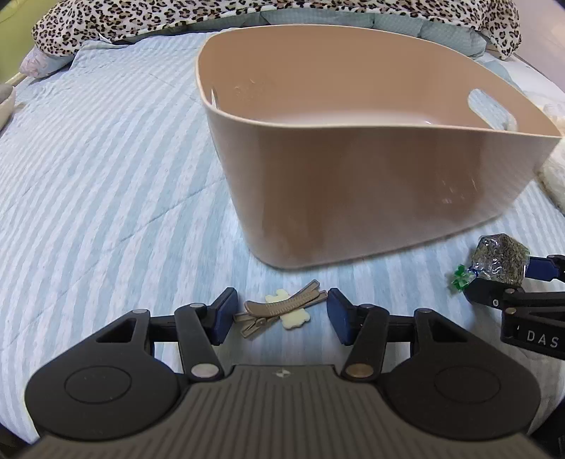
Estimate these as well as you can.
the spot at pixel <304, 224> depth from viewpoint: 12 centimeters
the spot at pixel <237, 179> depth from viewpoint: 11 centimeters
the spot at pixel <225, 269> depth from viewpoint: 17 centimeters
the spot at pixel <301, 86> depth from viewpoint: 25 centimeters
